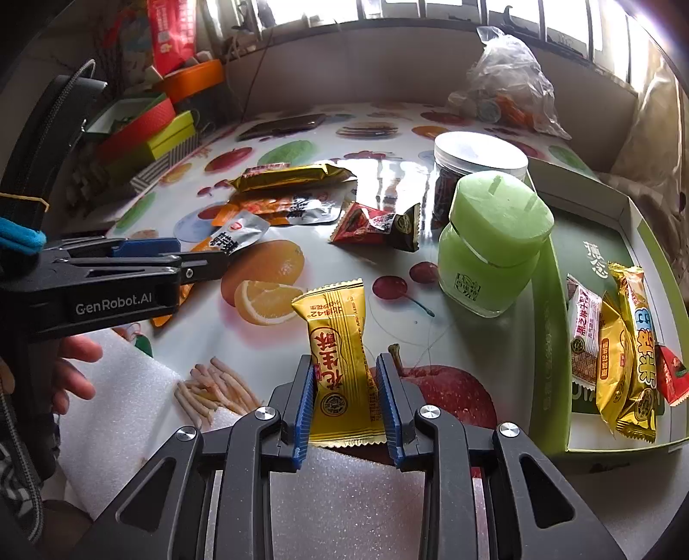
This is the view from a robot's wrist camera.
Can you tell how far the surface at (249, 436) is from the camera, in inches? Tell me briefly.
The camera is 2.6 in from the surface at (249, 436).

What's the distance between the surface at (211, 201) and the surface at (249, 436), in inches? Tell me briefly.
Just about 11.1 in.

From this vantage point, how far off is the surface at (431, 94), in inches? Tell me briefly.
Somewhere near 17.5 in.

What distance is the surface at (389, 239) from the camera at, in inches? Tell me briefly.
6.4 in, roughly.

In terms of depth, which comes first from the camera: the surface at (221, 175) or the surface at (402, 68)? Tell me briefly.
the surface at (221, 175)

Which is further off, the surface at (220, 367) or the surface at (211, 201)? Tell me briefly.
The farther one is the surface at (211, 201).

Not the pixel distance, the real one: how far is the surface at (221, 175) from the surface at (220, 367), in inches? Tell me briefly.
Best guess: 11.4 in.

